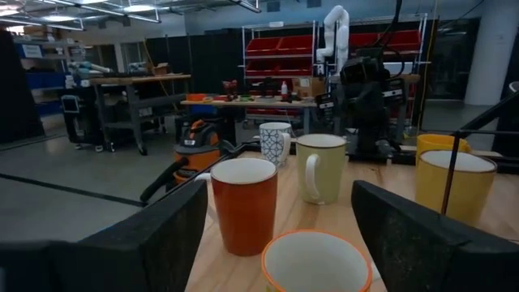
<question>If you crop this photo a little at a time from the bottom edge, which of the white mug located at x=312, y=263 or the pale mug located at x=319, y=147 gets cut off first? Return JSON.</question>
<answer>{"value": "the white mug"}</answer>
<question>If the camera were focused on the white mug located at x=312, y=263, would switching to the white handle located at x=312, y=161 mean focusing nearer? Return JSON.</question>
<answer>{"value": "no"}</answer>
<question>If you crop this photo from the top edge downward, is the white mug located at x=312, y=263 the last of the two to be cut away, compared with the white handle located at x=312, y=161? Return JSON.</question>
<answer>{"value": "yes"}</answer>
